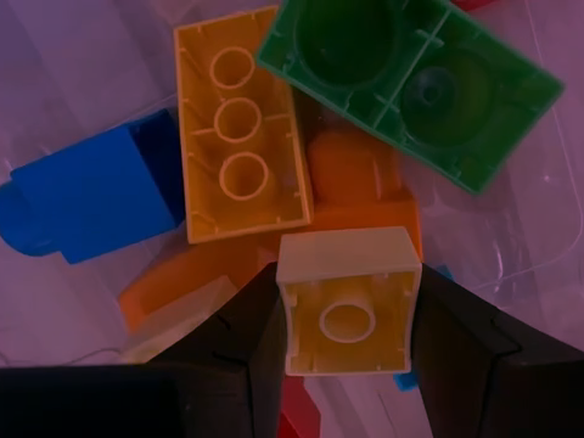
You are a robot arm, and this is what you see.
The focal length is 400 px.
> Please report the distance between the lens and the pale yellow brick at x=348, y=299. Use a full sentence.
Judging by eye, the pale yellow brick at x=348, y=299 is 0.084 metres from the camera.
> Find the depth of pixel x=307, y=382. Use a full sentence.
In this image, the depth of pixel x=307, y=382 is roughly 0.174 metres.
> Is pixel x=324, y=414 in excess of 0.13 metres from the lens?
yes
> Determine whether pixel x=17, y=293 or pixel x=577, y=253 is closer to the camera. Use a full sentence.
Of pixel x=17, y=293 and pixel x=577, y=253, the one in front from the camera's view is pixel x=577, y=253.
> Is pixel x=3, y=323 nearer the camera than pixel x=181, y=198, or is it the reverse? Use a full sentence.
Looking at pixel x=3, y=323 and pixel x=181, y=198, what sits nearer the lens is pixel x=181, y=198.
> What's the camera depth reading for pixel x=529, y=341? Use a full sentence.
Looking through the camera, pixel x=529, y=341 is about 0.062 metres away.
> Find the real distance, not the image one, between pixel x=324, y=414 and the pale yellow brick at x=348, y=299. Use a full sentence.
In the real scene, pixel x=324, y=414 and the pale yellow brick at x=348, y=299 are separated by 0.119 metres, point to point.
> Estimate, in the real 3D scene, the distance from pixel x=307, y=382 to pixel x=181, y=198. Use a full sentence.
Pixel x=307, y=382 and pixel x=181, y=198 sit about 0.103 metres from each other.
